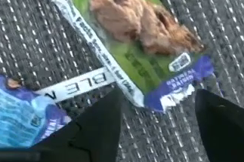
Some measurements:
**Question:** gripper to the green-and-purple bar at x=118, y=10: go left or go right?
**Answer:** I'd say left.

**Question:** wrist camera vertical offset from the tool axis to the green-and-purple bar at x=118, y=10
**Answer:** Jog 0.036 metres up.

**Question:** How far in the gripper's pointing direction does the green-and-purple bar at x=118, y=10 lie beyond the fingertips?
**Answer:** That'd be 0.019 metres.

